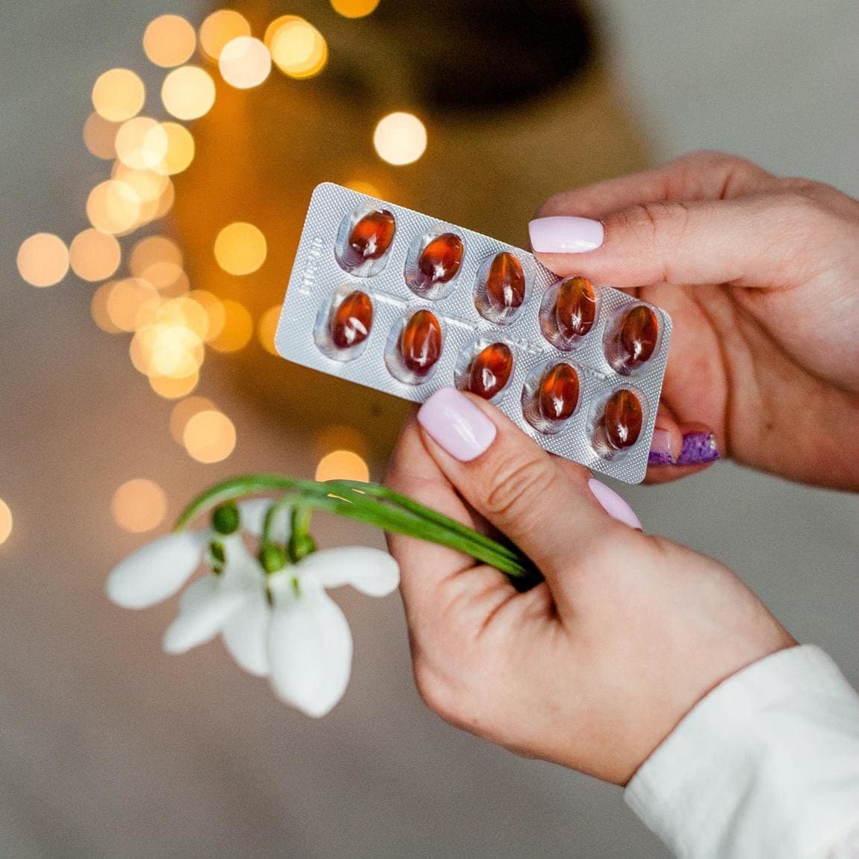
is the red-brown gel capsule at column 421, row 342 thinner than 2 centimetres across
1. No 2. Yes
2
is the blister pack at column 474, row 327 thinner than 11 centimetres across
1. No 2. Yes
2
What is the longest dimension of the red-brown gel capsule at column 421, row 342?
1. 1.5 centimetres 2. 5.9 centimetres 3. 3.0 centimetres
1
